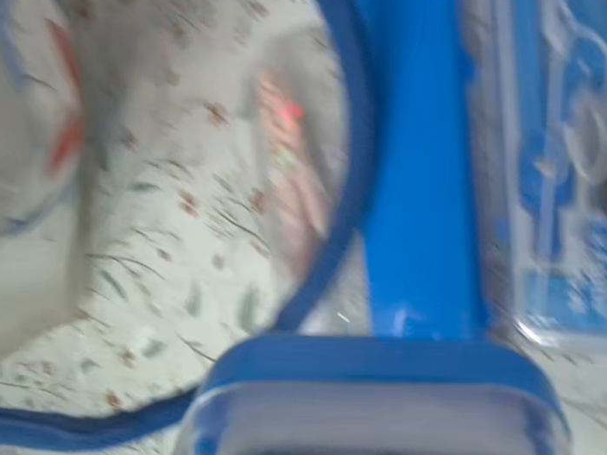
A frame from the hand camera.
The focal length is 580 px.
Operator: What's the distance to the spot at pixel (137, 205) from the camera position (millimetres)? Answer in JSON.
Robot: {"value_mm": 373}
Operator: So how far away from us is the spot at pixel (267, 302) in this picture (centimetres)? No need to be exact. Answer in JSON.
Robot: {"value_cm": 31}
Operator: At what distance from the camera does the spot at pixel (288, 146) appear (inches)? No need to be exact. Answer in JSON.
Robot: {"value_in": 11}
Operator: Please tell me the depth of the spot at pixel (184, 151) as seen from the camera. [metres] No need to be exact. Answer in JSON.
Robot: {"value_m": 0.33}
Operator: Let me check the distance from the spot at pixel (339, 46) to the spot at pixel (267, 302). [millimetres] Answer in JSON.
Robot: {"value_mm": 141}
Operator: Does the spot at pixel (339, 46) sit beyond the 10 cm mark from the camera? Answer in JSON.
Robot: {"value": true}
